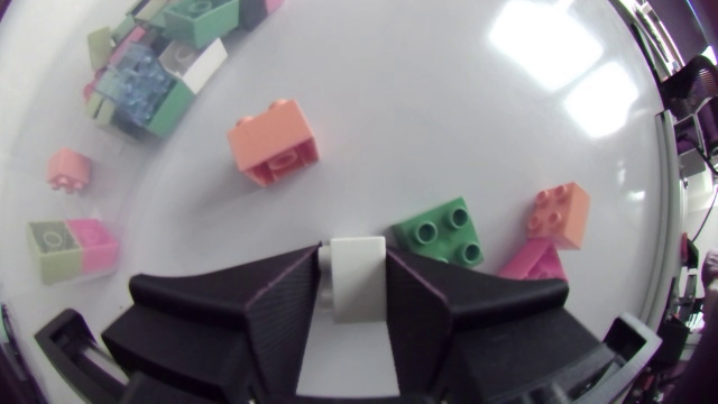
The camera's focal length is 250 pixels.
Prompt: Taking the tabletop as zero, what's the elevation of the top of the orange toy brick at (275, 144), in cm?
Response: approx. 3.1 cm

